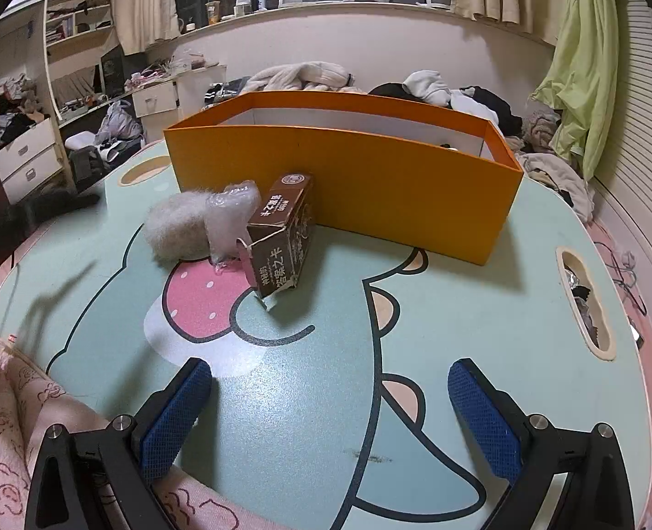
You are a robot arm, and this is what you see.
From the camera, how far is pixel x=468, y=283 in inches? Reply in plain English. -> Maybe 5.9 inches.
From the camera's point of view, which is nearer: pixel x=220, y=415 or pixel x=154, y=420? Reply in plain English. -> Pixel x=154, y=420, I think.
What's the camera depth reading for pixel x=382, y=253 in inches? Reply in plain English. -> The depth is 6.6 inches.
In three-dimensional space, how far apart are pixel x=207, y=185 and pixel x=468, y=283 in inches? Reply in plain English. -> Roughly 7.7 inches.
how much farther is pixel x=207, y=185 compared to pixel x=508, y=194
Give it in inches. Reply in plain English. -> My estimate is 2.9 inches.
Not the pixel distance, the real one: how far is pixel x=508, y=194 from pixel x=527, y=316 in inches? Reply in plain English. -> 2.7 inches
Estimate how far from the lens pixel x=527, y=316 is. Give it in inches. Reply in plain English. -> That's 5.2 inches.
